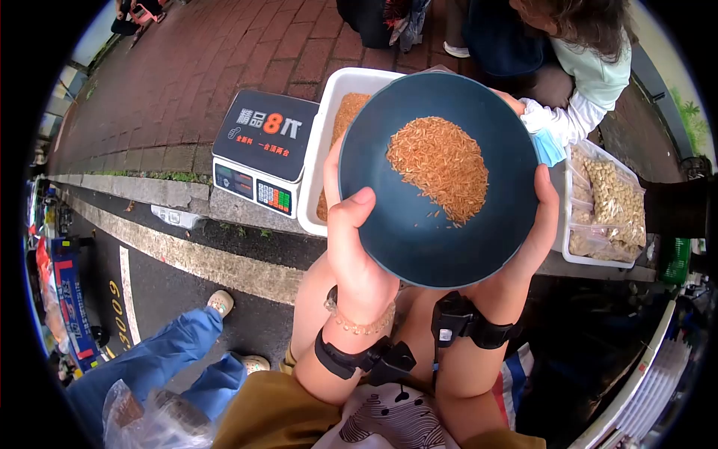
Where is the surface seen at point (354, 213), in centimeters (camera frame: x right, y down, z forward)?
(-1.2, -1.0, 12.8)

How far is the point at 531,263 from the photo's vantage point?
5.74 inches

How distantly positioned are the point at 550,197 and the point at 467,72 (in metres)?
0.764

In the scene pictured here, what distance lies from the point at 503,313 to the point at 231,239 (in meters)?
0.956

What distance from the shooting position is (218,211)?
0.664 metres

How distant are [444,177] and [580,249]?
0.648 meters

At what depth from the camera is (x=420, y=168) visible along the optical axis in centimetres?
20.2

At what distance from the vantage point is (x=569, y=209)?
48.7 cm

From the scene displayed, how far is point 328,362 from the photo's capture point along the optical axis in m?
0.193

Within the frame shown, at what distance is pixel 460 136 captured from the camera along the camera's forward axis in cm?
19.1

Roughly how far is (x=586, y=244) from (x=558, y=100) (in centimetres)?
43.9

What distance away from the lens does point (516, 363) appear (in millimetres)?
641

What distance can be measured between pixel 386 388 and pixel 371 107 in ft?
1.253

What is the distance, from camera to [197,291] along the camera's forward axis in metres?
0.808

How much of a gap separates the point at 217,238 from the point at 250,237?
18.6 cm

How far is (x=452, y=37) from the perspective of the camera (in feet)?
1.818

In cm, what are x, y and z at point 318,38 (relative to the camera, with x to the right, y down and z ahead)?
(-22.0, -74.1, 62.9)

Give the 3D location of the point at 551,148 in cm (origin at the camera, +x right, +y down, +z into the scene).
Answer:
(37.6, -17.8, 35.9)
